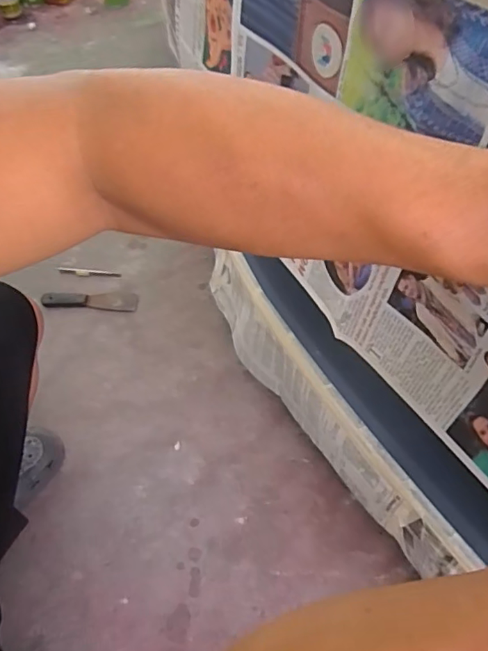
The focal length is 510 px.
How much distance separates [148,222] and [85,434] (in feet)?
2.229

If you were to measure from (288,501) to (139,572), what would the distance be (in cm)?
24.7

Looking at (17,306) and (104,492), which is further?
(104,492)

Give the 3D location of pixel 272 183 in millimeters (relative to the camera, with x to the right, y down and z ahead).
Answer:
(13, -63, 233)

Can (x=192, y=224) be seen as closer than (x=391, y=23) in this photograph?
Yes

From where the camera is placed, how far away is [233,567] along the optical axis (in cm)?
71.3

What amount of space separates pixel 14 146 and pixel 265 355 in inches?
23.36

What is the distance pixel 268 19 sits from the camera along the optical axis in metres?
0.467

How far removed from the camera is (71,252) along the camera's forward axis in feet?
3.700

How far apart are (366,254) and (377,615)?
0.186 m

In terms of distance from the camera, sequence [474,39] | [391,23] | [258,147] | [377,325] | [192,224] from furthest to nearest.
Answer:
[377,325]
[391,23]
[474,39]
[192,224]
[258,147]

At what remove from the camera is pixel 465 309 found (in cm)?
36.6

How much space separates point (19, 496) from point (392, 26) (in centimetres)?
75.6

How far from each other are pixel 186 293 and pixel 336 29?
2.322ft

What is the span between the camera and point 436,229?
0.226 metres

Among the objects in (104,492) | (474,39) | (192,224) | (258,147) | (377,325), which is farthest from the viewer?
(104,492)

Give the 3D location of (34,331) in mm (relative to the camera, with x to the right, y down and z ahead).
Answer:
(-235, 8, 558)

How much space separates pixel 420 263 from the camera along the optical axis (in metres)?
0.239

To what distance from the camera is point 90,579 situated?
713 mm

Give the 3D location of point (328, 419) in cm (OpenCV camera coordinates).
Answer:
(11.2, 12.7, 67.8)

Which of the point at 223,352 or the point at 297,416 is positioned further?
the point at 223,352

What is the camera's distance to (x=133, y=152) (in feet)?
0.764

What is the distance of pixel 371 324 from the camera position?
459 millimetres
